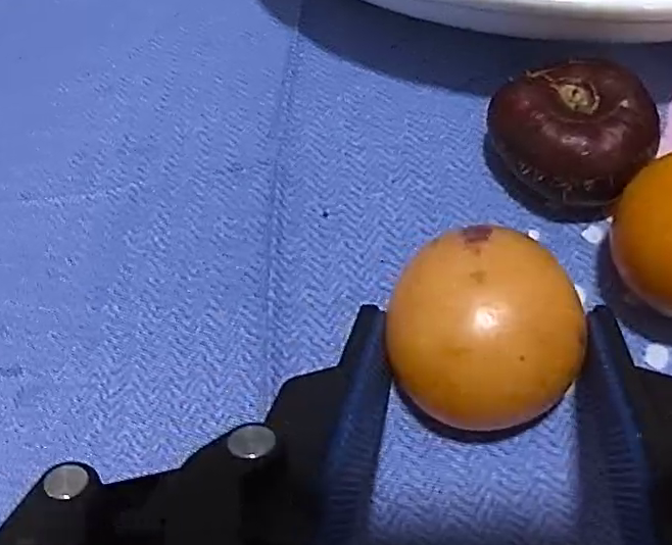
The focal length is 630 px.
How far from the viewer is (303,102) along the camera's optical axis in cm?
17.9

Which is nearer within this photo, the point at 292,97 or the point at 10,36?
the point at 292,97

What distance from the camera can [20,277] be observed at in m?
0.164

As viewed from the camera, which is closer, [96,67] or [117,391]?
[117,391]

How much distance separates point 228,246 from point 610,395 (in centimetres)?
9.9

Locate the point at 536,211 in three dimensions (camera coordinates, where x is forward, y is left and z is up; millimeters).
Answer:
(147, -49, 14)

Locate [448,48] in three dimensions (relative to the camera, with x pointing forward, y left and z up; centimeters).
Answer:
(18.2, -3.3, 6.9)

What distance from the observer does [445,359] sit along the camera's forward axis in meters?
0.107

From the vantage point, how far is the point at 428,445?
0.124 m

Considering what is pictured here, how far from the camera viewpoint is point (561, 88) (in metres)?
0.142

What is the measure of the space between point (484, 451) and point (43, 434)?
0.103 meters

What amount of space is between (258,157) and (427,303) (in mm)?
80

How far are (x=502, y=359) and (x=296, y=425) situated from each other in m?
0.037

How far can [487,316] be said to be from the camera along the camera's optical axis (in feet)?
0.346

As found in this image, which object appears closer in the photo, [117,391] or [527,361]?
[527,361]

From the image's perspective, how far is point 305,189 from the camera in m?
0.163

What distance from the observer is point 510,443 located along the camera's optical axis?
4.75 inches
